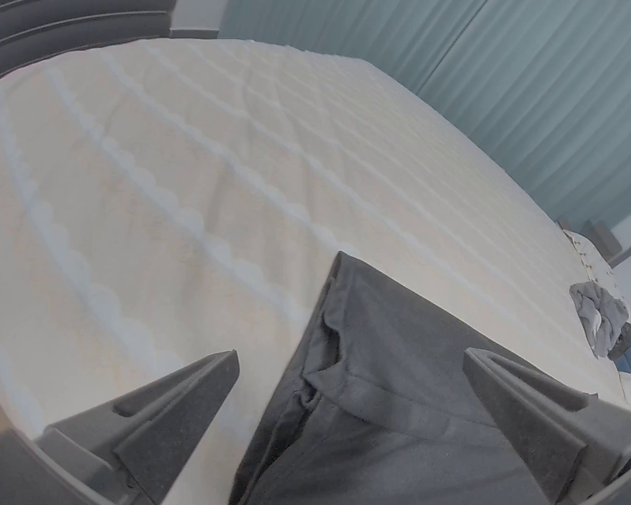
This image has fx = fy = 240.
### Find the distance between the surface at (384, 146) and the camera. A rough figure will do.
15 inches

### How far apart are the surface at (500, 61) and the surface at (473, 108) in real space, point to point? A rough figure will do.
13 inches

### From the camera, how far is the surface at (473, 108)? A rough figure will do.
44 inches

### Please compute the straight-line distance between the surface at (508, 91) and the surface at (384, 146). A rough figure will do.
52 inches

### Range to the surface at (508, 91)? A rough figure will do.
37 inches

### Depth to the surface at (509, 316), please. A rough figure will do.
11 inches

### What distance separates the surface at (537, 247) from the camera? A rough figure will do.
20 inches

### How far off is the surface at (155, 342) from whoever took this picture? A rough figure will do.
5 inches

